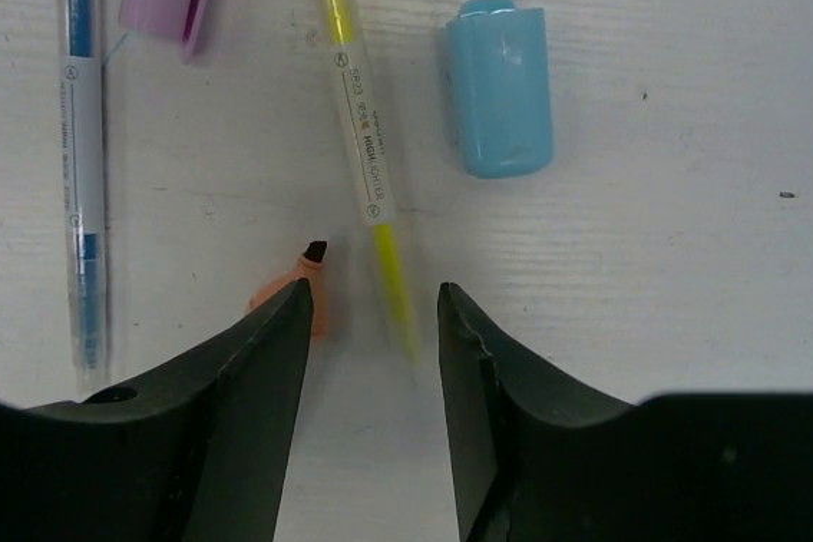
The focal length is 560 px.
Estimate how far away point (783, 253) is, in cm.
16.5
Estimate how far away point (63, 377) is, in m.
0.180
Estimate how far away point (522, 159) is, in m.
0.142
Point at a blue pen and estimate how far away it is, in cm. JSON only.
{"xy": [83, 243], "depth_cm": 15.8}
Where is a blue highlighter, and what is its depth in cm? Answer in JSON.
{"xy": [498, 39], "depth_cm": 13.4}
